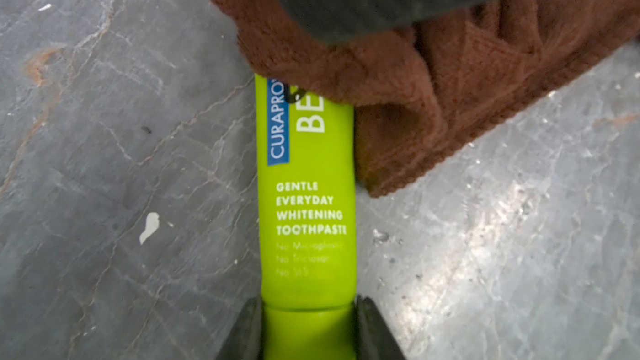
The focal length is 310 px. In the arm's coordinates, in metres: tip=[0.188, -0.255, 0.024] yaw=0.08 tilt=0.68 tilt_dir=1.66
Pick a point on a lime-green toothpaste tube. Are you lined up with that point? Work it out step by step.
Lime-green toothpaste tube: at (306, 202)
Spot straight below the gripper: (308, 311)
Gap right in the picture ≈ 0.000 m
Gap up in the picture ≈ 0.031 m
Picture right, in the arm's axes = (cos(yaw), sin(yaw)) = (cos(0.08), sin(0.08)) = (0.997, 0.080)
Picture up, in the arm's axes = (-sin(yaw), cos(yaw)) = (-0.080, 0.997)
Move = gap right · picture right + gap up · picture up = 0.000 · (0.997, 0.080) + 0.031 · (-0.080, 0.997) = (-0.002, 0.031) m
New position = tip + move = (0.188, -0.255) + (-0.002, 0.031) = (0.186, -0.224) m
Length of the move = √((-0.002)² + 0.031²) = 0.031 m
Lined up (within 0.02 m)? 0.031 ≥ 0.02, so no
